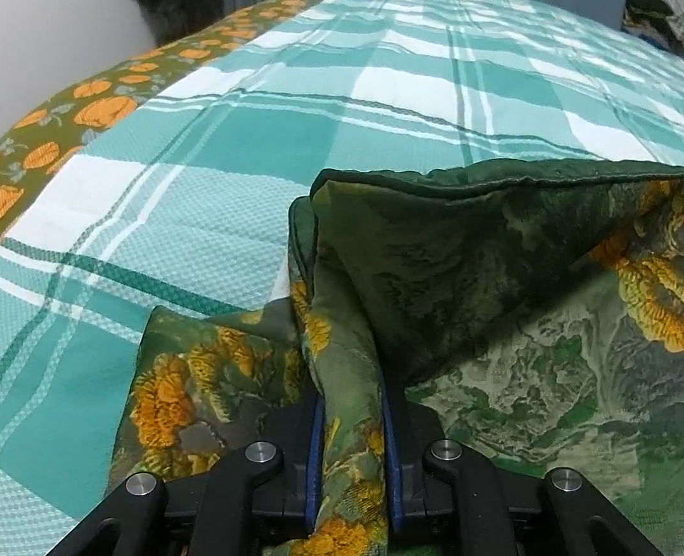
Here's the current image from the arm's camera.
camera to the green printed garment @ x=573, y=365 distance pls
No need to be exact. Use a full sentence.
The green printed garment @ x=573, y=365 appears at a camera distance of 0.11 m.

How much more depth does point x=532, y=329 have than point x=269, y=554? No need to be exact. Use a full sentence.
From the camera, point x=532, y=329 is more distant than point x=269, y=554 by 0.06 m.

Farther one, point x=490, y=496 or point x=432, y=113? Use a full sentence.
For point x=490, y=496 versus point x=432, y=113, the deeper object is point x=432, y=113.

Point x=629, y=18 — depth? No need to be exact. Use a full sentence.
The range from the camera to point x=629, y=18 is 1.32 m.

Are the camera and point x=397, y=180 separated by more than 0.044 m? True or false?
true

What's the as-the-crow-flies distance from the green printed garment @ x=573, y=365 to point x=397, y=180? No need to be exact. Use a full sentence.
Taking depth into account, the green printed garment @ x=573, y=365 and point x=397, y=180 are 0.08 m apart.

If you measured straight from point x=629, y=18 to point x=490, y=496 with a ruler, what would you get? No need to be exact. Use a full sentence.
Point x=629, y=18 and point x=490, y=496 sit about 2.45 m from each other.

